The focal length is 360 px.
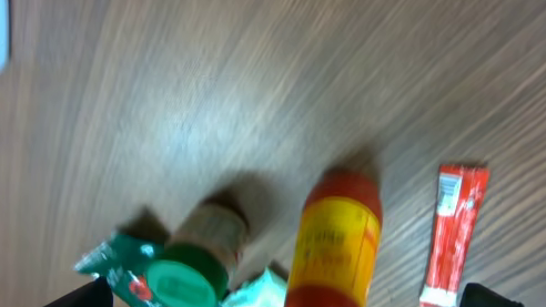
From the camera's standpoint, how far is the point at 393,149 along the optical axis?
0.273m

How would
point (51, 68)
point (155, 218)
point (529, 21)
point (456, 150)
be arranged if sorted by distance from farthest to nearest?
point (155, 218), point (51, 68), point (456, 150), point (529, 21)

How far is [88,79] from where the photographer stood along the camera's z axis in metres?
0.326

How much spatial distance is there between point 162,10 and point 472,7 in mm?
212

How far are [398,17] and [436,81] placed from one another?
50 mm

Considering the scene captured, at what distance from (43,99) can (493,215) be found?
1.357ft

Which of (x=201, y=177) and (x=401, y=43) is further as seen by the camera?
(x=201, y=177)

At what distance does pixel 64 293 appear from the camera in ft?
1.714

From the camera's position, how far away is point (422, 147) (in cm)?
26.6

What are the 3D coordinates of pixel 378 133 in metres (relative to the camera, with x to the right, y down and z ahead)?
(0.080, -0.015, 0.270)

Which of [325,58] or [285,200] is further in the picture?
[285,200]

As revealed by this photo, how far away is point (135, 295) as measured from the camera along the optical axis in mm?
442

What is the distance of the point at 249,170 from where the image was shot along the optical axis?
32.1 cm

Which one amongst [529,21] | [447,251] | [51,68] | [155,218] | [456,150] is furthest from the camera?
[155,218]

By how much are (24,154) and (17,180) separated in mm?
49

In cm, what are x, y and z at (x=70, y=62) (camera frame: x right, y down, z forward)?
(-17.7, -7.9, 32.2)

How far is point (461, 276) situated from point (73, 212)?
0.416 m

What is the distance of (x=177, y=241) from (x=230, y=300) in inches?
5.23

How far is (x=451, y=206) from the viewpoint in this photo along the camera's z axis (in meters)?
0.270

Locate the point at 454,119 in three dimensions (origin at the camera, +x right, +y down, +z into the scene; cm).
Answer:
(12.8, -2.4, 25.0)

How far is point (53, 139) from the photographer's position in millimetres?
374

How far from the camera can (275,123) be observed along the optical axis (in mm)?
292
